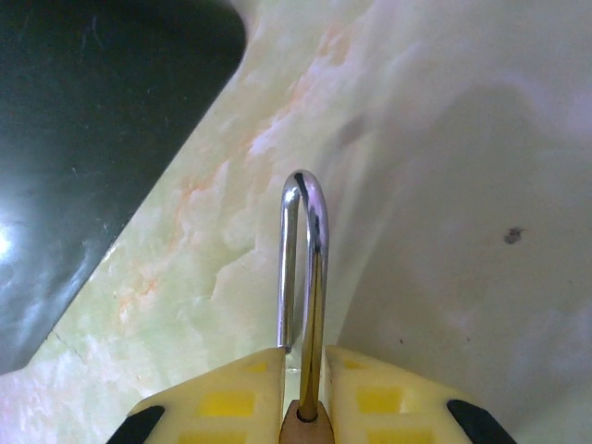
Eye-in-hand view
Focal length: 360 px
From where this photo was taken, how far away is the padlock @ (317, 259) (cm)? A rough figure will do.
Somewhere near 8 centimetres.

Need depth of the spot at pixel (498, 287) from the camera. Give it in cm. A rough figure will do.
Its depth is about 7 centimetres.

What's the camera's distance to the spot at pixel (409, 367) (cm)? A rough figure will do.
About 8 centimetres.

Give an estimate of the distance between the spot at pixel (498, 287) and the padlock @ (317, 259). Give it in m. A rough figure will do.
My estimate is 0.04 metres.

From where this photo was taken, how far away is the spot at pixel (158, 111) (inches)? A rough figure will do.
Its depth is about 4 inches.

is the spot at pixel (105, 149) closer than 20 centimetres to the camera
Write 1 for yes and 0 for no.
1

